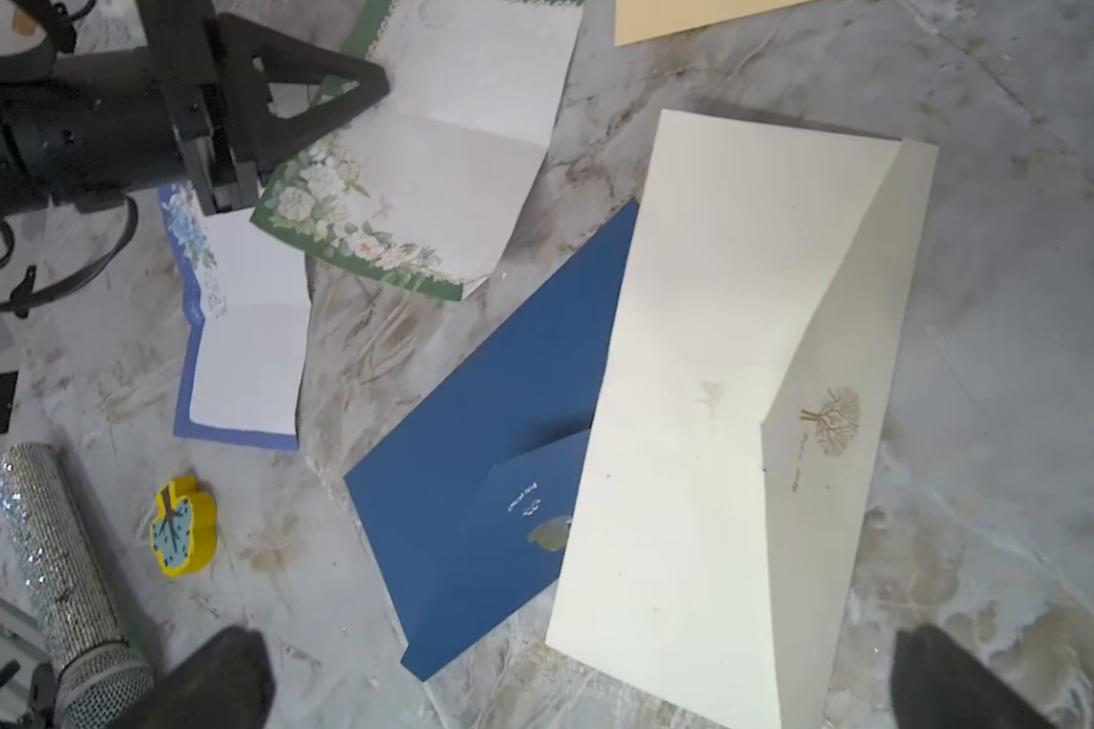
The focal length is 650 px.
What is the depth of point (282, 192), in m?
0.33
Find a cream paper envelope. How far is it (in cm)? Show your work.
Location: (780, 221)
Endpoints: (599, 397), (875, 457)
Size in the image = sqrt((875 - 599)^2 + (457 - 397)^2) = 282 px
Actual size ≈ 11.0 cm
Depth = focal length * actual size / size in the image = 650 * 11.0 / 282 = 25.4 cm
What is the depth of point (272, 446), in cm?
39.8
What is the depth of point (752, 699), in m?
0.24
